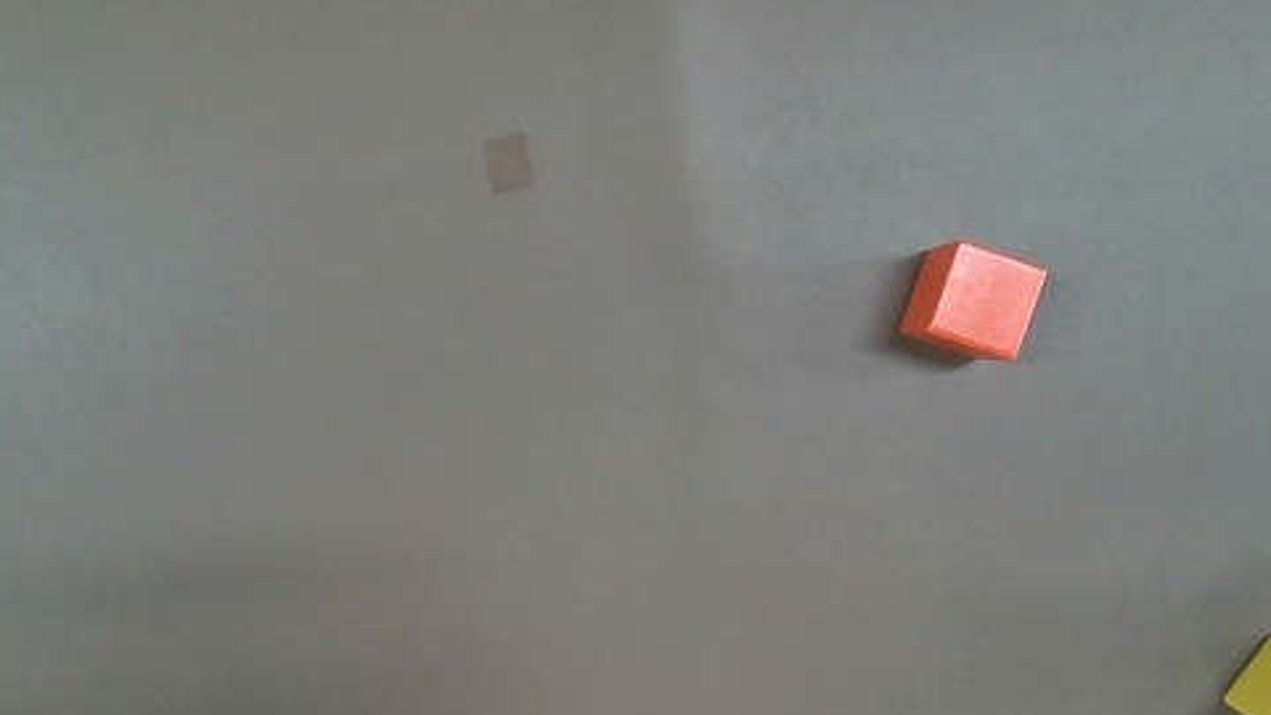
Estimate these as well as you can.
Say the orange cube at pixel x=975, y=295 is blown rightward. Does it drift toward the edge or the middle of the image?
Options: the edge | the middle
the edge

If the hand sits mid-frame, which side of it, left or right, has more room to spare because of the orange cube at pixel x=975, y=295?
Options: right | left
left

